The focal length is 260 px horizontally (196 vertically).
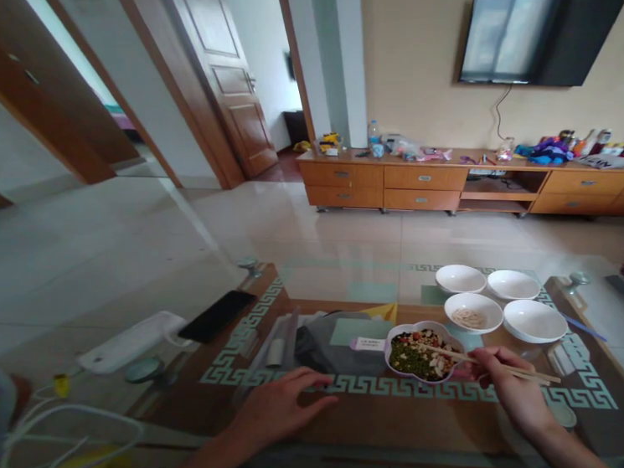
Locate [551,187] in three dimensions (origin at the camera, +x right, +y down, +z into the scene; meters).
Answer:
(1.527, -0.430, 1.385)

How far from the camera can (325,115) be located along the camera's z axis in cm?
193.2

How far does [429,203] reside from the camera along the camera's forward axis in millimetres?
1730

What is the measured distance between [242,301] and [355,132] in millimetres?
1743

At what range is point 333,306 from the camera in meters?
1.019

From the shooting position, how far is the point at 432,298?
569 millimetres

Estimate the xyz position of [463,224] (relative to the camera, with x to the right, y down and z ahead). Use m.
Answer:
(1.114, -0.116, 1.743)

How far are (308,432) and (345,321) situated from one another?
0.251m

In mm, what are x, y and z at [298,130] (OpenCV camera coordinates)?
(-107, -1986, 4362)

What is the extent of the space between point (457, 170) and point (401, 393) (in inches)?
66.04

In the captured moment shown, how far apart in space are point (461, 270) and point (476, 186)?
1.366 m

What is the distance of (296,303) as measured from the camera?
1081mm

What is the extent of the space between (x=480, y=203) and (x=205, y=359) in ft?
6.172

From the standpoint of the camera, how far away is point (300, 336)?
0.767m

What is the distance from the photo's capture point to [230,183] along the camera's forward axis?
9.648ft

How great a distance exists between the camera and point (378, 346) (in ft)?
1.399

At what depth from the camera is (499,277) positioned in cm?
51.2
